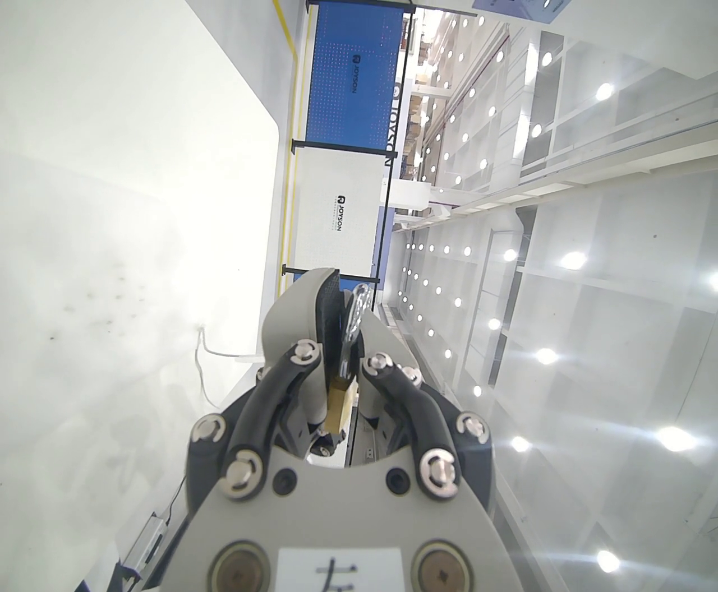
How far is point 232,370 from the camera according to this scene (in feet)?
1.907

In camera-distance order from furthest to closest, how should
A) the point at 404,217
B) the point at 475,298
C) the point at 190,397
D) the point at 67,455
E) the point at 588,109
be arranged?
the point at 404,217, the point at 475,298, the point at 588,109, the point at 190,397, the point at 67,455

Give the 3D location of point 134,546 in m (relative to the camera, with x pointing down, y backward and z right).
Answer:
(1.246, -1.197, -1.063)

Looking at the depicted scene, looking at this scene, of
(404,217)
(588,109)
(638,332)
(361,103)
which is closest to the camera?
(361,103)

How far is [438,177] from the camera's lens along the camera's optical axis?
335.14 inches

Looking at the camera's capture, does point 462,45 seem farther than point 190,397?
Yes

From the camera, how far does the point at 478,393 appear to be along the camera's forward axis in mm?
6661

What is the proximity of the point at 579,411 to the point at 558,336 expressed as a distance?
1.312 metres

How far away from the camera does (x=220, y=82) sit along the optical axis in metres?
0.338

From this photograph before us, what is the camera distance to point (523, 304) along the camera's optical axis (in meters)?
5.660

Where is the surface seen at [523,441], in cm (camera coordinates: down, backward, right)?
(297.0, -528.5, 354.4)

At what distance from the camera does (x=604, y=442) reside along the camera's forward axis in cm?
380.8

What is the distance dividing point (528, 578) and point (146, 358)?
778.7cm

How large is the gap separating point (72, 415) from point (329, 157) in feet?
10.024

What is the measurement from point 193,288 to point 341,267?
272.9cm

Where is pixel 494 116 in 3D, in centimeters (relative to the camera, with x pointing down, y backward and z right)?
(-452.9, -655.4, 367.8)

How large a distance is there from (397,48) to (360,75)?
44.8cm

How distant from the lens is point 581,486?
13.239 feet

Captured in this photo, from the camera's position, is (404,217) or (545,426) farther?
(404,217)

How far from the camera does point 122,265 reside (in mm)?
246

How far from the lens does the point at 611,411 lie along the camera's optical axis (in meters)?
3.785

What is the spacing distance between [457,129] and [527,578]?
11057mm
